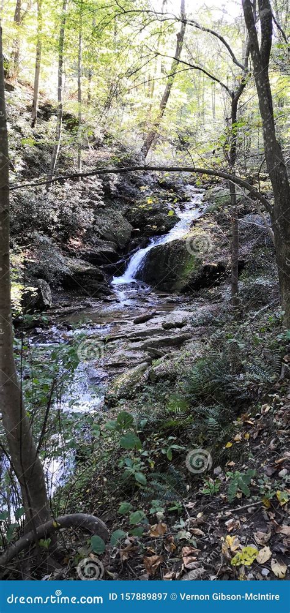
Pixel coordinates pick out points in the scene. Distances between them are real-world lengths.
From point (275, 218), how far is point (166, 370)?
2.92 metres

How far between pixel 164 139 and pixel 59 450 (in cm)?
978

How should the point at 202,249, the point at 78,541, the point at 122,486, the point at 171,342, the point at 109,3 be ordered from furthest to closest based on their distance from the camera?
the point at 202,249 > the point at 171,342 > the point at 109,3 > the point at 122,486 > the point at 78,541

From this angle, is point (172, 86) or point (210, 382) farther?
point (172, 86)

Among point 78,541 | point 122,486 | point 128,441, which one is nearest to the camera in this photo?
point 128,441

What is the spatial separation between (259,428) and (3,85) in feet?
11.3

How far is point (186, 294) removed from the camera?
11695mm

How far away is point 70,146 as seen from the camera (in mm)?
12938

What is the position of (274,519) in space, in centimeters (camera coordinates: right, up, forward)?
(91, -150, 220)

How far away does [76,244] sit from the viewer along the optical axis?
539 inches

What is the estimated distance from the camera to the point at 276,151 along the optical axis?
12.8 ft

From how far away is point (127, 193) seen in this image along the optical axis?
17984 millimetres

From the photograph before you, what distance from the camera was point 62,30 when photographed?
1073 centimetres

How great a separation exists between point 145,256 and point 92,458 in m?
11.1

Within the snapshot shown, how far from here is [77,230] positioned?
13.7 metres

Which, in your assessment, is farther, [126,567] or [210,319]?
[210,319]

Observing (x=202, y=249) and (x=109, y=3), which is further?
(x=202, y=249)

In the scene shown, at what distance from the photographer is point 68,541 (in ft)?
8.70

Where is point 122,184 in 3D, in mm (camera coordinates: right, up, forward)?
(-1272, 6967, 17797)

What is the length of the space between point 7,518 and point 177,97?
11424 mm

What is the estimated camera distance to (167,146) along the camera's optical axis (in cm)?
741

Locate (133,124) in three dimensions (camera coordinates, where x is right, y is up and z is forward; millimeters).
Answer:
(-344, 5250, 9000)

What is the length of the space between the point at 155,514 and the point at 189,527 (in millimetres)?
459
